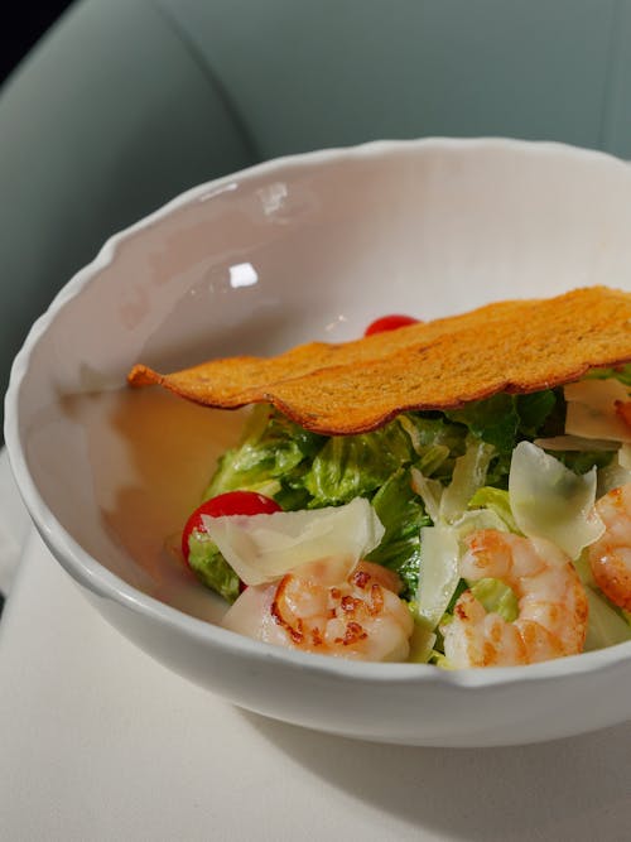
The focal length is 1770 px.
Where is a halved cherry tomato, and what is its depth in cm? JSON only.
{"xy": [227, 509], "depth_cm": 49.1}
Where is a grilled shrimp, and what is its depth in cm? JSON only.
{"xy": [330, 612], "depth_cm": 42.7}
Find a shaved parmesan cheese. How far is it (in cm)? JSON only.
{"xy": [295, 539], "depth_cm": 46.0}
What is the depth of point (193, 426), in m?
0.532
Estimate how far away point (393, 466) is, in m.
0.495
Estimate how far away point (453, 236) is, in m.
0.598
